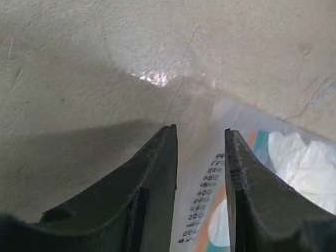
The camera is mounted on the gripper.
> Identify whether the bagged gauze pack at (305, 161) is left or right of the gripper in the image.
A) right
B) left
A
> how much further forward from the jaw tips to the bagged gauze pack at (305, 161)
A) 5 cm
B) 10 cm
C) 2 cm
C
